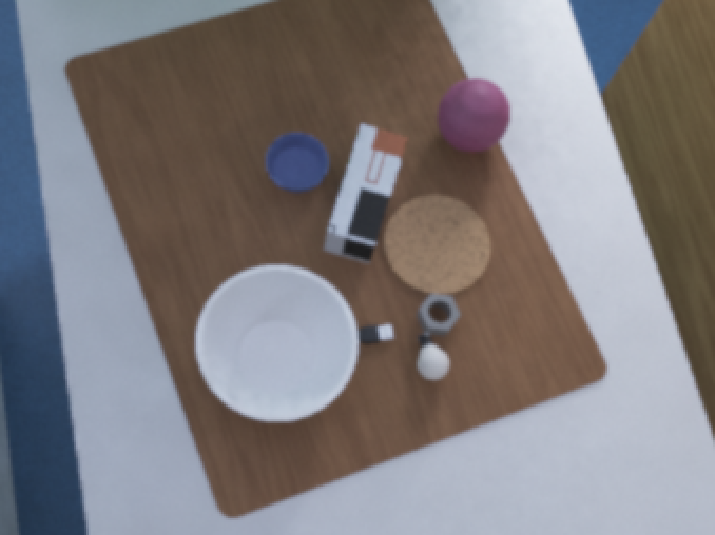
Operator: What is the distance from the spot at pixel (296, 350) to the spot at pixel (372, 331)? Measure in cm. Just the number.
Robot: 7
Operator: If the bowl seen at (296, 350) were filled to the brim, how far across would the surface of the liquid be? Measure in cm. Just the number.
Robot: 12
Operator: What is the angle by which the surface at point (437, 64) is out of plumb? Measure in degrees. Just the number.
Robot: 90
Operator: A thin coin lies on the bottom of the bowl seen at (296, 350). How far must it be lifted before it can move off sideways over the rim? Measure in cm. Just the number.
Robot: 5
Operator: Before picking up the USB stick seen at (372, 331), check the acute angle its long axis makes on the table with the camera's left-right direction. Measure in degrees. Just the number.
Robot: 9
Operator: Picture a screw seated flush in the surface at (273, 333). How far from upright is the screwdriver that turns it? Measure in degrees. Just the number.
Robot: 0
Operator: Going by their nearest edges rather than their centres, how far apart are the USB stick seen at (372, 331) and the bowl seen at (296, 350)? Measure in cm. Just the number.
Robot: 2
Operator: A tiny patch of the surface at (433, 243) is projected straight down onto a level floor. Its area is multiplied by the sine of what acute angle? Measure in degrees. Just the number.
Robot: 90
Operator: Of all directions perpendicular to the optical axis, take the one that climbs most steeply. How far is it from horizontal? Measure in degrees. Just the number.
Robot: 22
